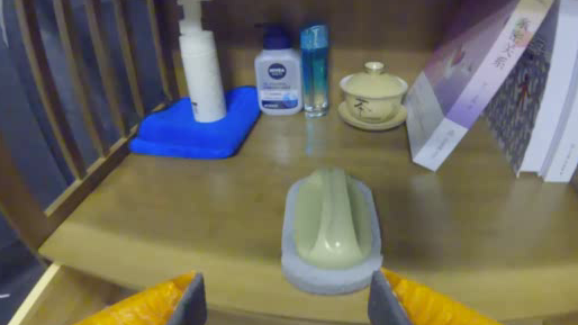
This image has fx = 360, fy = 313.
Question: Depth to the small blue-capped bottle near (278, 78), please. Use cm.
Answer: About 46.0 centimetres.

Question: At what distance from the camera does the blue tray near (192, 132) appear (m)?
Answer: Roughly 0.412 metres.

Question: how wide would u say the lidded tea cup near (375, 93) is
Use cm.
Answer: That'd be about 7.5 centimetres.

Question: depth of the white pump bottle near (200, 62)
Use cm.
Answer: That's 42.7 centimetres.

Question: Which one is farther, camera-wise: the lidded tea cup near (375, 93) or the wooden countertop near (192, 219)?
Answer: the lidded tea cup

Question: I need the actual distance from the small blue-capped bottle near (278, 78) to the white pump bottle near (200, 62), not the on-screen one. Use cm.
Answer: Just about 10.2 centimetres.

